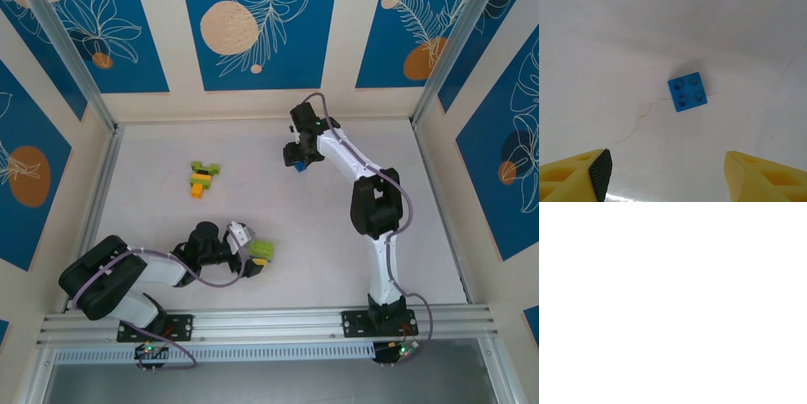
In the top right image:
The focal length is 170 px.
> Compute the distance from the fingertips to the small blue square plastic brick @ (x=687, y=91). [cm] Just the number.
8.1
